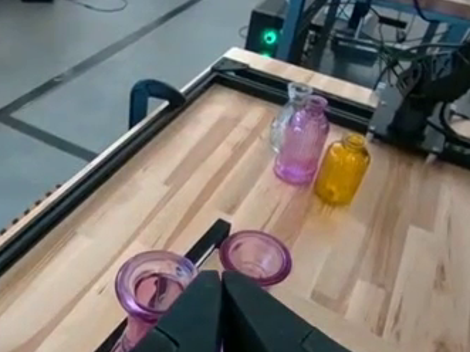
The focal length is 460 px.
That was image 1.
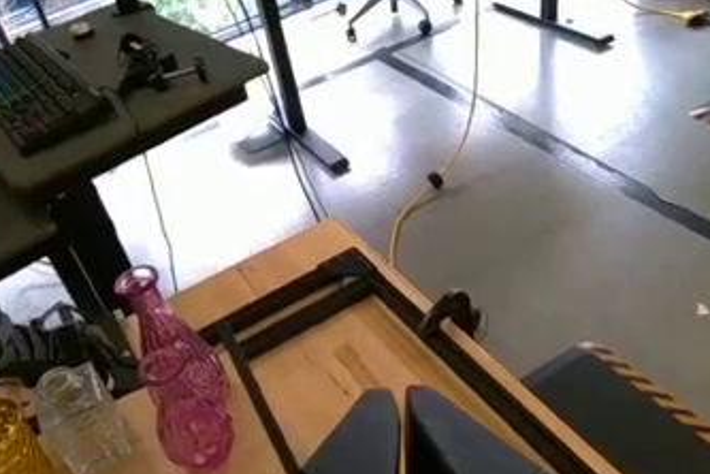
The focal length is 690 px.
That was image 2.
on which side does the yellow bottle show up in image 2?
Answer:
left
